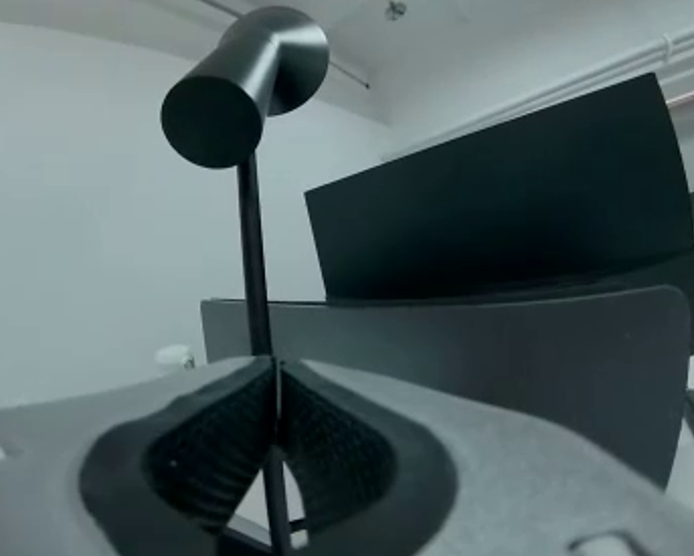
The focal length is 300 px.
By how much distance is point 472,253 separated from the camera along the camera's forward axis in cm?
47.3

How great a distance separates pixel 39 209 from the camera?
0.889 m

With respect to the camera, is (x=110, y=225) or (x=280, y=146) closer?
(x=110, y=225)

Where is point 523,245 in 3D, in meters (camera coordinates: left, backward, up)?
(-0.252, -0.428, 0.037)

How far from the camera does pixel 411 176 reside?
0.488m

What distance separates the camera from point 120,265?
1.189m

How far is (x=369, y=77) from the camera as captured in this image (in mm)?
3313

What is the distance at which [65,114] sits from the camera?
93.4 cm

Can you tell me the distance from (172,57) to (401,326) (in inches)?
81.41

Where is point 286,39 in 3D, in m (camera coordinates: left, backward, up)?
(0.050, -0.242, 0.236)

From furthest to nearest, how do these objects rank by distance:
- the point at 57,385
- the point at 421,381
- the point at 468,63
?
the point at 468,63, the point at 57,385, the point at 421,381

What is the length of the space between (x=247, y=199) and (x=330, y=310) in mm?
281

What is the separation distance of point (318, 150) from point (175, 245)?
1437 millimetres

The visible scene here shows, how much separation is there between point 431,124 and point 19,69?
3491 mm

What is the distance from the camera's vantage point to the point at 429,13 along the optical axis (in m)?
2.437

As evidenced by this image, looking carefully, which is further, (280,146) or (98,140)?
(280,146)

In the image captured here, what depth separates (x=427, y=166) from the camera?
0.469 m

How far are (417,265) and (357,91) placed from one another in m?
3.393

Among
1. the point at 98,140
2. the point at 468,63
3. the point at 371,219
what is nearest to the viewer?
the point at 371,219

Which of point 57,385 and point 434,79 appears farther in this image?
point 434,79

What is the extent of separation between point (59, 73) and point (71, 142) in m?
0.426

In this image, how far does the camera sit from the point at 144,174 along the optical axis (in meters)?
1.275

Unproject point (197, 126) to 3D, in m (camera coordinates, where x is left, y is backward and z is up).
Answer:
(0.068, -0.117, 0.069)
